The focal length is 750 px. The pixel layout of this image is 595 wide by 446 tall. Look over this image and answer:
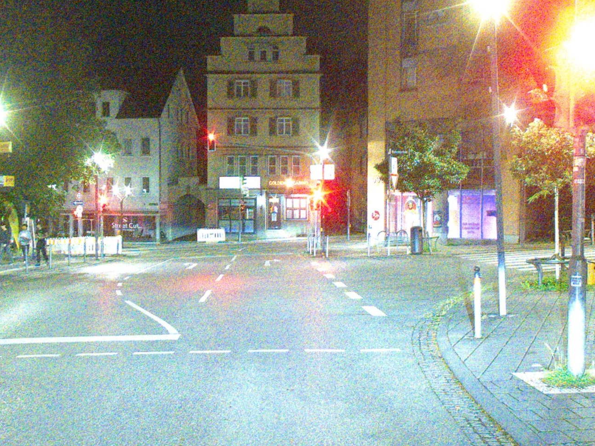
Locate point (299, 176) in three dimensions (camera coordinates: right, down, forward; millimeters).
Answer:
(126, -3737, 62569)

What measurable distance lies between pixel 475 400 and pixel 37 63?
29.9 metres

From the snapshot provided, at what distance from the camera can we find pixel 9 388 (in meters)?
7.13

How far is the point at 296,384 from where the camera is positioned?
720 centimetres

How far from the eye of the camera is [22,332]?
1120 cm

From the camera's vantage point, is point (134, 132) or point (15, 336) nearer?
point (15, 336)

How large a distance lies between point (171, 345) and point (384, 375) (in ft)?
10.8

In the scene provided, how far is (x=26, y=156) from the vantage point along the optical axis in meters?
32.8

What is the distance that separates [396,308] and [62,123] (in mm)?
23419

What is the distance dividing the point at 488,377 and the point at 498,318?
420 cm

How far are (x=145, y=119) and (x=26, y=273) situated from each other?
35857mm

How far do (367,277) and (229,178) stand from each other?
42.4 meters

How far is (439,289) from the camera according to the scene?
1647cm

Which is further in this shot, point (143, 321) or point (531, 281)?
point (531, 281)

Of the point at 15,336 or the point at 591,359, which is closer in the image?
the point at 591,359

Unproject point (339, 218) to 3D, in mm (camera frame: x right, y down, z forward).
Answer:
(4101, -403, 72574)

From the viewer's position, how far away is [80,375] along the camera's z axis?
7728 mm

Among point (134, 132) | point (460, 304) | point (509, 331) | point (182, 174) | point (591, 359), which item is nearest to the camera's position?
point (591, 359)

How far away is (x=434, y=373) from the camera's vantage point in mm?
7869

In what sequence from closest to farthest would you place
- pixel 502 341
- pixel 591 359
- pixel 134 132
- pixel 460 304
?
1. pixel 591 359
2. pixel 502 341
3. pixel 460 304
4. pixel 134 132

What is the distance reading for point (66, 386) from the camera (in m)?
7.16

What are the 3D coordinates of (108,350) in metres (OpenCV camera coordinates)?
(-2.37, 1.53, 9.27)

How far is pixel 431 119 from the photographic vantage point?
131 ft
